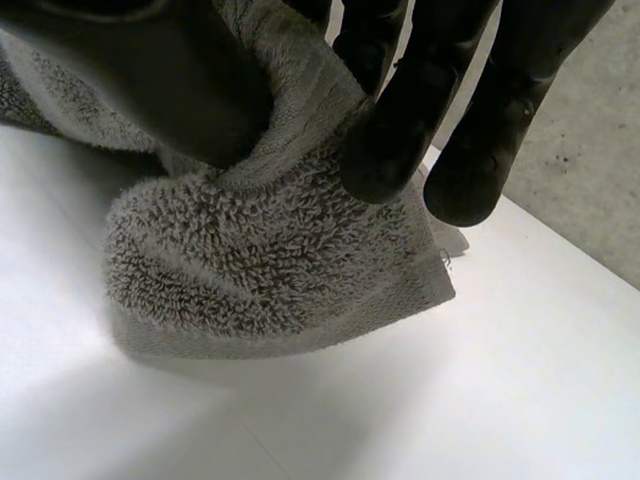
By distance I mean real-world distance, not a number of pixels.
Based on this photo, what's the distance between the spot at 528,393 and the spot at 114,430? -> 26.3 cm
What's the depth to the spot at 171,429? -> 18.9 cm
How much more distant from the viewpoint is the spot at 562,385 than the spot at 49,376? -> 16.9 cm
